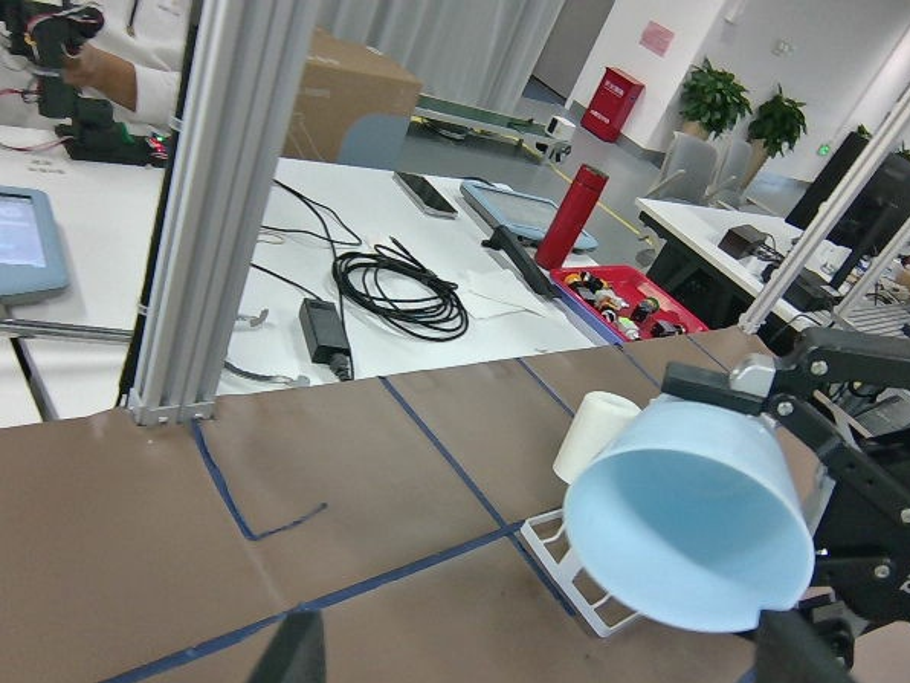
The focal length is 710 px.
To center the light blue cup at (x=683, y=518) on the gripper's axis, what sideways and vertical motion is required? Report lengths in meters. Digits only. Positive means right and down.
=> 0.070, 0.023
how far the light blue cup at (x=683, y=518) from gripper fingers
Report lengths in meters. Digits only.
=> 0.163
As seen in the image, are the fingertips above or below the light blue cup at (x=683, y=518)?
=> below
